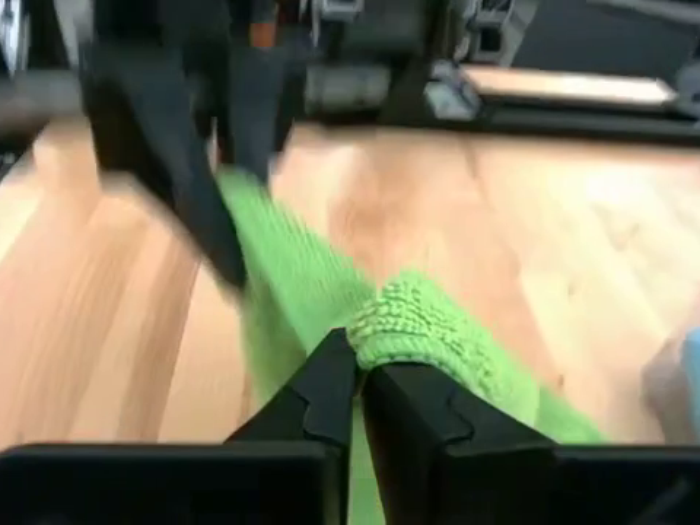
Q1. How far back from the lens is the spot at (306, 193)? [millimetres]
A1. 411mm

Q2. Does the spot at (35, 165) lie beyond 900mm of the camera? Return a boolean.
A2. False

Q3. Between the spot at (388, 407) and the spot at (304, 242), how far is it? [millimetres]
A3. 70mm

Q4. What's the z-distance of the spot at (435, 312) from the camera? [millimetres]
A4. 103mm

